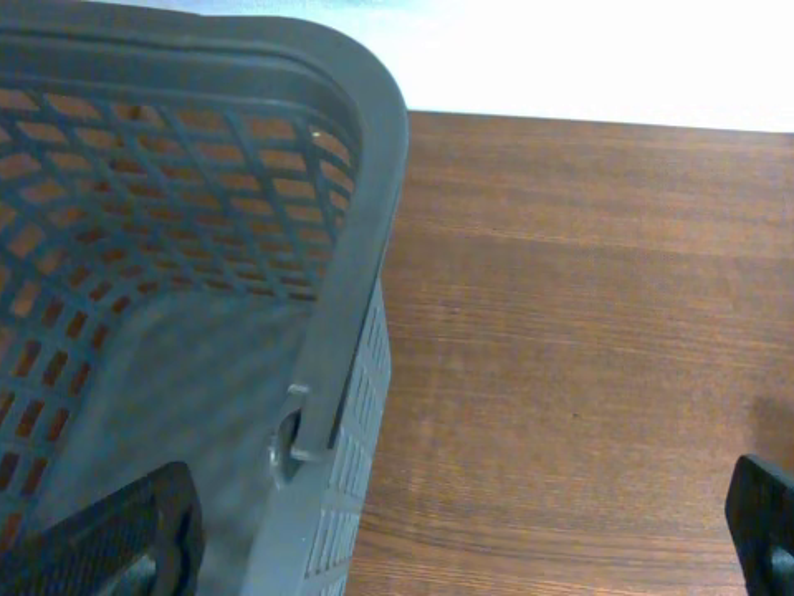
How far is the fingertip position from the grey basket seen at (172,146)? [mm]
290 mm.
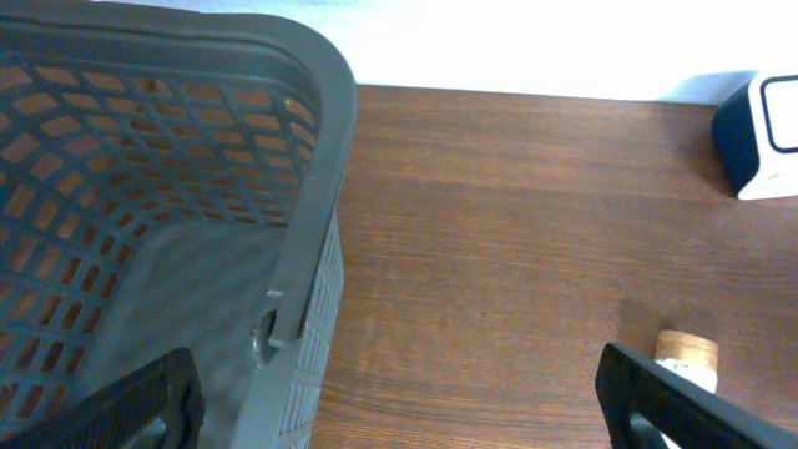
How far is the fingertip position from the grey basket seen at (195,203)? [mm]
407 mm.
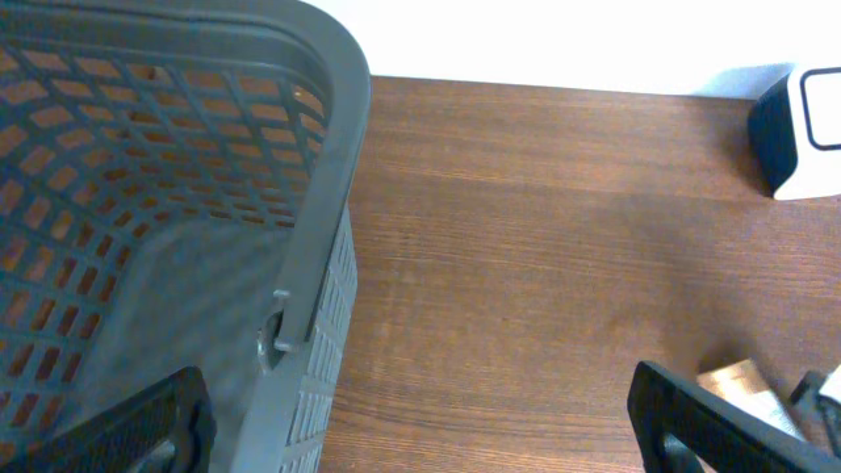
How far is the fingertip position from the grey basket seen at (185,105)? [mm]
301 mm.
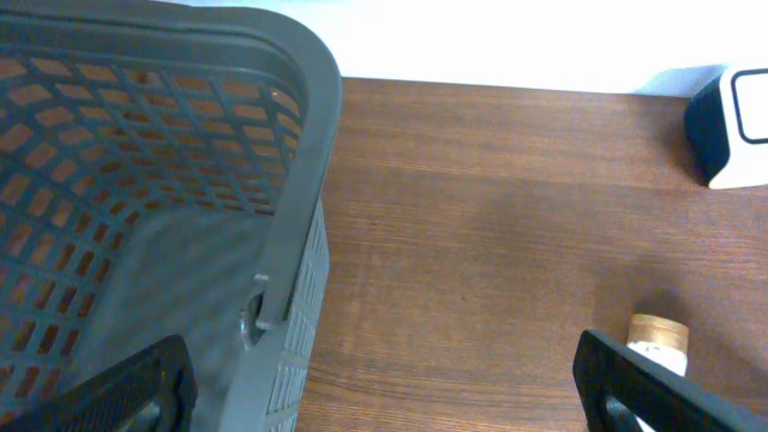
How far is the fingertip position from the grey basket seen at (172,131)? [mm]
311 mm.
